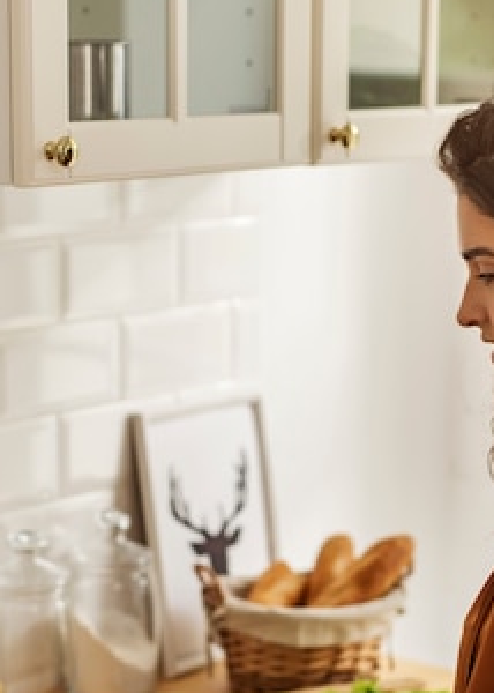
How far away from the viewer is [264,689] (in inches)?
104

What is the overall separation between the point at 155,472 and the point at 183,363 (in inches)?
7.0

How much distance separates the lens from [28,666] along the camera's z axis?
8.54 feet

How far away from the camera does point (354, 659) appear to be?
8.68 feet

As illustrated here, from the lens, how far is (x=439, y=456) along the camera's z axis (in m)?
3.35

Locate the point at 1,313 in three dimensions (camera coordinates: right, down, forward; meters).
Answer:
(-0.32, -0.04, 2.57)

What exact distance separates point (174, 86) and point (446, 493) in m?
1.41

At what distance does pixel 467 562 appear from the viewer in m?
3.36

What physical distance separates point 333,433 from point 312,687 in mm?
607

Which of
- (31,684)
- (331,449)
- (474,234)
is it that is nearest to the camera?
(474,234)

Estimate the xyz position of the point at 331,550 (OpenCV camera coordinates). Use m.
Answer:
(0.12, 0.29, 2.73)

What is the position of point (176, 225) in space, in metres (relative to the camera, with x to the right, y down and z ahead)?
(-0.10, -0.17, 2.82)

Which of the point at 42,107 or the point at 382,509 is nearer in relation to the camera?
the point at 42,107

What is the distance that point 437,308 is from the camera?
10.8ft

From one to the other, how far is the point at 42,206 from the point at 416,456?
3.16ft

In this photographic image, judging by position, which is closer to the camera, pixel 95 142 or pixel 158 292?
pixel 95 142

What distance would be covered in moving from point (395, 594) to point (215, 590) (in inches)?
9.7

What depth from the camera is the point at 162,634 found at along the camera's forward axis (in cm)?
273

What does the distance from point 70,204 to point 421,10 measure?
0.54m

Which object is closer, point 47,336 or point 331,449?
point 47,336

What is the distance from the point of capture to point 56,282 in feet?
8.68

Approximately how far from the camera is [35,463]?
2649mm

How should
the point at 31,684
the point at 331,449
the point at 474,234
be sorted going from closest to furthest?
the point at 474,234, the point at 31,684, the point at 331,449
